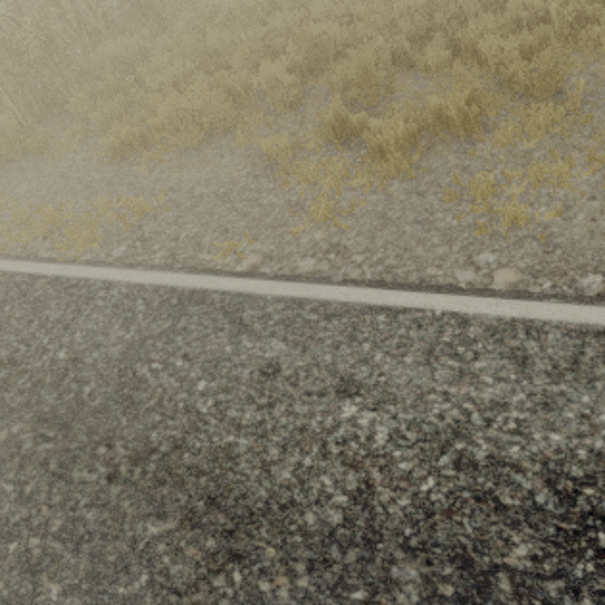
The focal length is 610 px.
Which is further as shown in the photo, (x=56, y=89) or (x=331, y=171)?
(x=56, y=89)

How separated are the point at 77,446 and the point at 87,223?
3.33 meters

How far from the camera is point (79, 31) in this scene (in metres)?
11.0

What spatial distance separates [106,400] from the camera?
4.89 m

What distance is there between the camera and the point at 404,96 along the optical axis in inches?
270

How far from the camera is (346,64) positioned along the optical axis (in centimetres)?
665

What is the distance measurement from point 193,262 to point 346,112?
2260 millimetres

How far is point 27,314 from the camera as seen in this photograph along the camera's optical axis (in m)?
6.13

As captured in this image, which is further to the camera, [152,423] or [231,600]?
[152,423]

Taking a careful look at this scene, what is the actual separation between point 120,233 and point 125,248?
1.16ft

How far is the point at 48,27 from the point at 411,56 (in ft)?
19.1

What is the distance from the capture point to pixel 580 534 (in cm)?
307

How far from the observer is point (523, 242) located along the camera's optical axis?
480 cm

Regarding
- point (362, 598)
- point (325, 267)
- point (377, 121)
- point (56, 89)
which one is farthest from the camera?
point (56, 89)

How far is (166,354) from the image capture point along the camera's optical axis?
5044 millimetres

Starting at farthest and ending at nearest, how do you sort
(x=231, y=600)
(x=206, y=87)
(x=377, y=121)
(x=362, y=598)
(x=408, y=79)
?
(x=206, y=87) → (x=408, y=79) → (x=377, y=121) → (x=231, y=600) → (x=362, y=598)

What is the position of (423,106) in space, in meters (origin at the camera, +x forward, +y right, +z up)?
(6.59, 1.33, 2.15)

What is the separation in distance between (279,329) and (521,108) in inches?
127

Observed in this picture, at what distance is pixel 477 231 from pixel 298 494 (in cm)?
255

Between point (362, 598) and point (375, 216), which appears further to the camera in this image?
point (375, 216)

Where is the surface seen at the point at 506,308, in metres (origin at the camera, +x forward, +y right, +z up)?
(4.25, 1.43, -0.03)

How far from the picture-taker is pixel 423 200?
5552 mm

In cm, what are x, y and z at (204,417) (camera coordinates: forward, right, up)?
(444, -69, -81)
